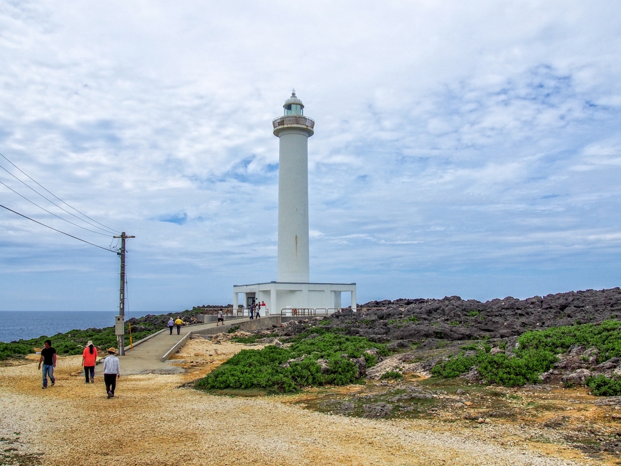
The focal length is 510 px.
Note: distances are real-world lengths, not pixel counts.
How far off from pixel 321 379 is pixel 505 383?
188 inches

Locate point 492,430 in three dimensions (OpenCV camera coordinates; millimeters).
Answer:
(3197, 3481, 9004)

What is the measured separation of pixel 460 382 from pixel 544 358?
101 inches

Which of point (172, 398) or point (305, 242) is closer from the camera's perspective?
point (172, 398)

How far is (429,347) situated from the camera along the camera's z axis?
19428 millimetres

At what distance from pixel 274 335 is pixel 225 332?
3.91m

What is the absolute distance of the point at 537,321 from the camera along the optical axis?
82.2 ft

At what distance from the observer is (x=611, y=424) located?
898cm

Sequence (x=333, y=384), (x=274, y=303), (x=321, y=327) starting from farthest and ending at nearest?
(x=274, y=303)
(x=321, y=327)
(x=333, y=384)

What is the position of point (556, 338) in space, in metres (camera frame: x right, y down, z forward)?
(7.44, 3.20, 15.44)

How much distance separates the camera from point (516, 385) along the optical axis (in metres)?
12.5

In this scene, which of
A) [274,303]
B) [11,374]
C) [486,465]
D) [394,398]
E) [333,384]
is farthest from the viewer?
[274,303]

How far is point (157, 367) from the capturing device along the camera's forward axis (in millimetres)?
18903

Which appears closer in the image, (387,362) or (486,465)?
(486,465)

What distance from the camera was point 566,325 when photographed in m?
20.9

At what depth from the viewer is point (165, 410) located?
37.6 feet

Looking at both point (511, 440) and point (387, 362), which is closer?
point (511, 440)

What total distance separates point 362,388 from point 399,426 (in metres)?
4.21

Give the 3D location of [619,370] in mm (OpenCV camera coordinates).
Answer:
(7173, 3200, 11867)

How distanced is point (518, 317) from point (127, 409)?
72.4 ft

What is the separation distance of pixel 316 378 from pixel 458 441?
622cm

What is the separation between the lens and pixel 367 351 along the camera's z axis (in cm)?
1822

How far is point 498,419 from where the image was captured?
9.74m
